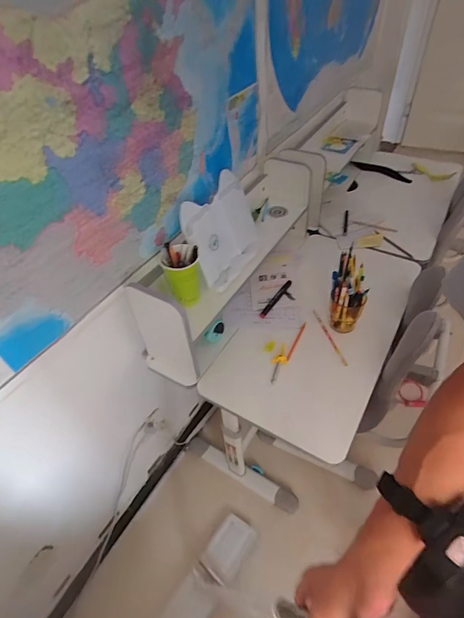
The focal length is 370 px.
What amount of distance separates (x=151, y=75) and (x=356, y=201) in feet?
3.351

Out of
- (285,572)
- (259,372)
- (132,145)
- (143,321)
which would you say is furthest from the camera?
(285,572)

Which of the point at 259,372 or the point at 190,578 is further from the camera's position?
the point at 190,578

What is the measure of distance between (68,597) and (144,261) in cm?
97.7

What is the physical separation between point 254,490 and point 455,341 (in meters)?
0.798

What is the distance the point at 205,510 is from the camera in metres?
1.226

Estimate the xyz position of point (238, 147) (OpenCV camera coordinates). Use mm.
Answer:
(19, -462, 1058)

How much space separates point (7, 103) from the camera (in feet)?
1.508

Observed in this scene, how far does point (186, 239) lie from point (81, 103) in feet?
1.106

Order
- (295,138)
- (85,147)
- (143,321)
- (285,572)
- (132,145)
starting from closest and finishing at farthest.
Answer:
(85,147)
(132,145)
(143,321)
(285,572)
(295,138)

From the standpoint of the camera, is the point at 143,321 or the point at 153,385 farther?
the point at 153,385

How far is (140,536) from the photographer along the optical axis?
1.143 m

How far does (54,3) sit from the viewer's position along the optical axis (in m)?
0.426

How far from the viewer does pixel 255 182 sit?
1.189m

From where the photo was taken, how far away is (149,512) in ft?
3.920

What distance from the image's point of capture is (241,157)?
1.093 meters

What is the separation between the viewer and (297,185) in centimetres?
123.2

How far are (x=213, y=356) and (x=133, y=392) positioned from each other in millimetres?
348

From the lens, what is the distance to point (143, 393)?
1123 mm

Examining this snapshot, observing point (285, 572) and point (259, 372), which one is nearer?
point (259, 372)

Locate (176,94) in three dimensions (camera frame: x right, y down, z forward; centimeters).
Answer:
(-11.0, -42.6, 73.4)

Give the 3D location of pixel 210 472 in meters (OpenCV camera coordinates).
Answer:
(-0.075, 0.578, 1.301)

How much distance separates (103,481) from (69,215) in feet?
2.920
